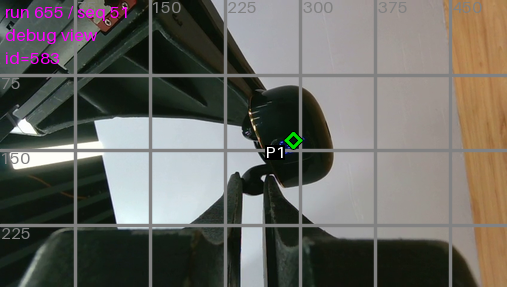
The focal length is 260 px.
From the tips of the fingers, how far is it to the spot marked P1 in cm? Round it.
4

